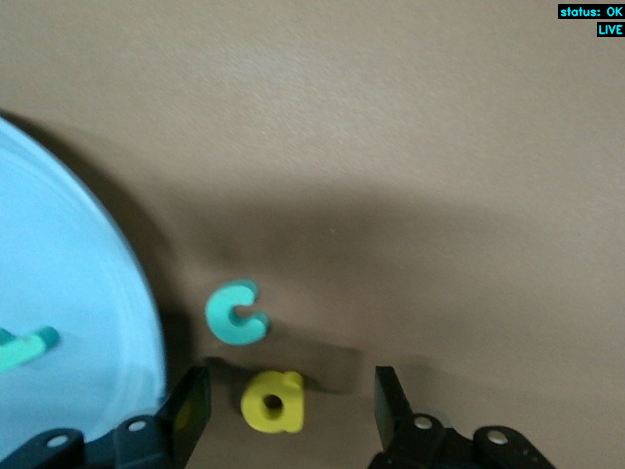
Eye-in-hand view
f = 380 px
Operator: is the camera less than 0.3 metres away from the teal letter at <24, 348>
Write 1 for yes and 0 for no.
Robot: 1
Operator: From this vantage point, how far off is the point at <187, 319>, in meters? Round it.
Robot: 0.16 metres
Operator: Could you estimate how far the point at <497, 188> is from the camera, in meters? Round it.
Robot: 0.15 metres
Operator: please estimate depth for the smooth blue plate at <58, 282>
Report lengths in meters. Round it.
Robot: 0.15 metres
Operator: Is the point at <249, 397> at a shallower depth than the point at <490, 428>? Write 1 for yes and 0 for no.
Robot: 0
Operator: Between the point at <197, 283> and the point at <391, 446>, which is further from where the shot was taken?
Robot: the point at <197, 283>
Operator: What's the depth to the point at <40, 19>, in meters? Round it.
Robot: 0.13 metres
